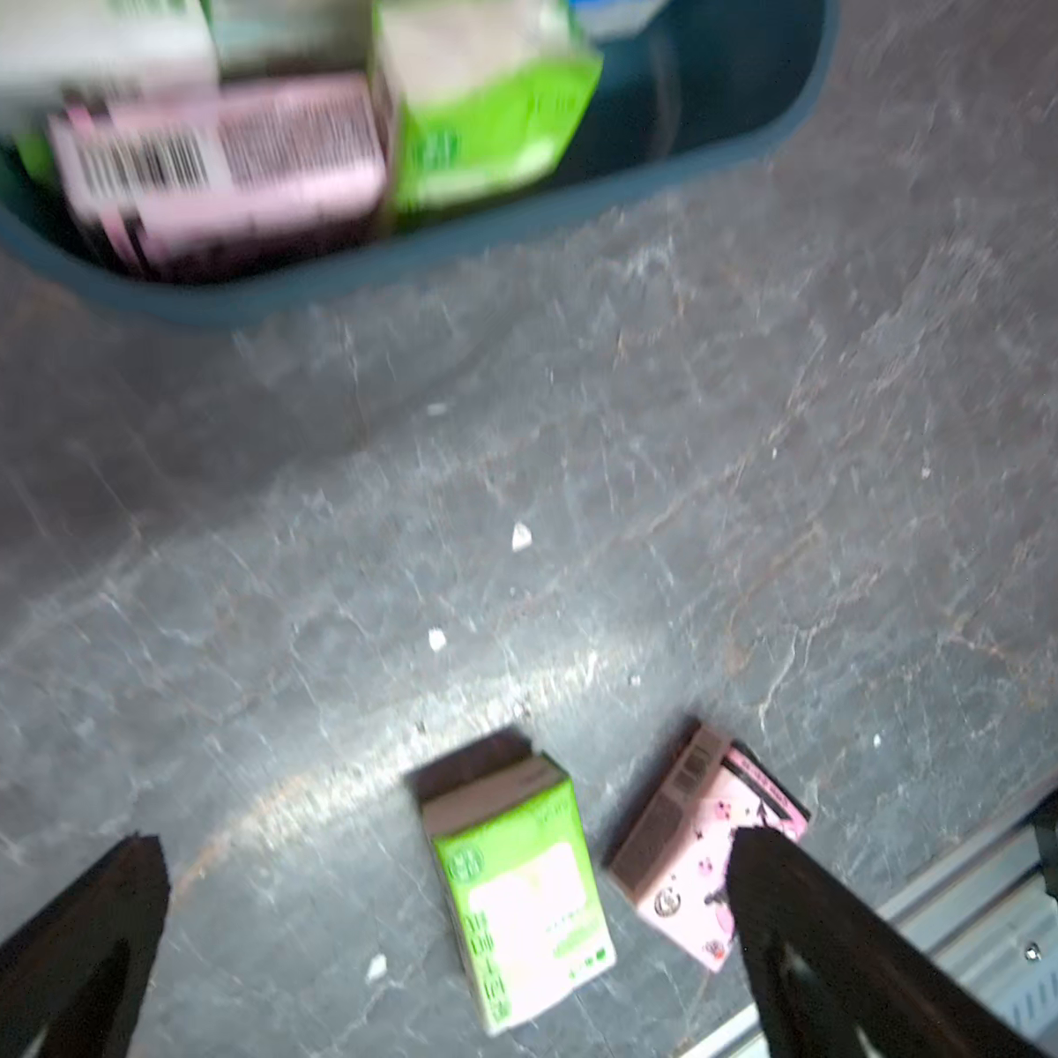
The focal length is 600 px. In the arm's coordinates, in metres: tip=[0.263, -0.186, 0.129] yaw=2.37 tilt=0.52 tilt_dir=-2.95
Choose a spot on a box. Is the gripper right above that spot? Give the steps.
Box: at (505, 831)
Going straight down, the gripper lands at: (343, 661)
Gap right in the image ≈ 0.050 m
Gap up in the image ≈ -0.052 m
Image right, in the arm's axes = (cos(yaw), sin(yaw)) = (cos(2.37), sin(2.37)) = (-0.717, 0.697)
Image up, in the arm's axes = (-sin(yaw), cos(yaw)) = (-0.697, -0.717)
Move = gap right × image right + gap up × image up = 0.050 × (-0.717, 0.697) + (-0.052) × (-0.697, -0.717) = (0.000, 0.072) m
New position = tip + move = (0.263, -0.186) + (0.000, 0.072) = (0.263, -0.114) m
Distance to move = √(0.000² + 0.072²) = 0.072 m
Lined up (within 0.02 m)? 0.072 ≥ 0.02, so no
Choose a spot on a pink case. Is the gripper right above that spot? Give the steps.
Pink case: at (212, 182)
Going straight down, the gripper lands at: (343, 661)
Gap right in the image ≈ -0.036 m
Gap up in the image ≈ 0.124 m
Image right, in the arm's axes = (cos(yaw), sin(yaw)) = (cos(2.37), sin(2.37)) = (-0.717, 0.697)
Image up, in the arm's axes = (-sin(yaw), cos(yaw)) = (-0.697, -0.717)
Move = gap right × image right + gap up × image up = -0.036 × (-0.717, 0.697) + 0.124 × (-0.697, -0.717) = (-0.061, -0.114) m
New position = tip + move = (0.263, -0.186) + (-0.061, -0.114) = (0.202, -0.300) m
Distance to move = √((-0.061)² + (-0.114)²) = 0.129 m
Lined up (within 0.02 m)? 0.129 ≥ 0.02, so no
